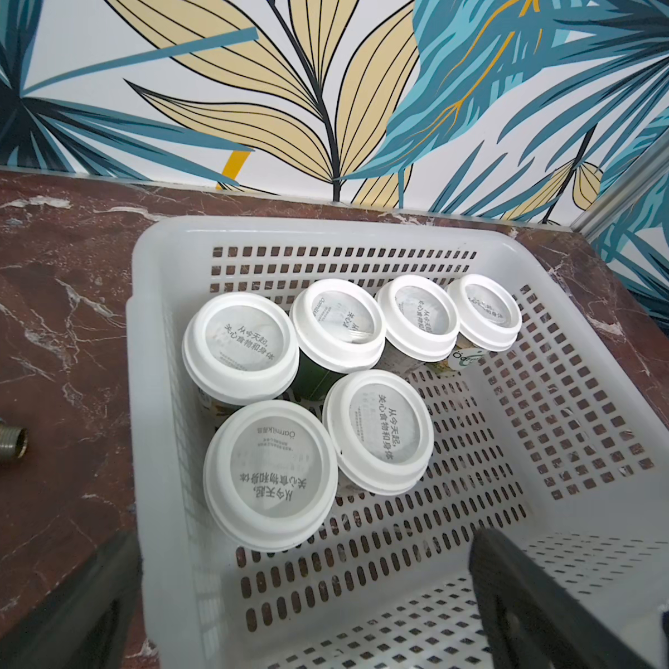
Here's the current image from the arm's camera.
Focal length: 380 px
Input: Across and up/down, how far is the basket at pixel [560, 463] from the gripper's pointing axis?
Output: 8.6 inches to the right, then 5.9 inches down
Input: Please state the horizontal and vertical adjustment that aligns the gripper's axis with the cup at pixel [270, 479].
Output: 0.7 inches to the left, then 2.6 inches down
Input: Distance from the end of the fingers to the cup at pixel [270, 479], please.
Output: About 4.1 inches
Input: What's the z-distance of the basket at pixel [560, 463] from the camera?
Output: About 12.6 inches
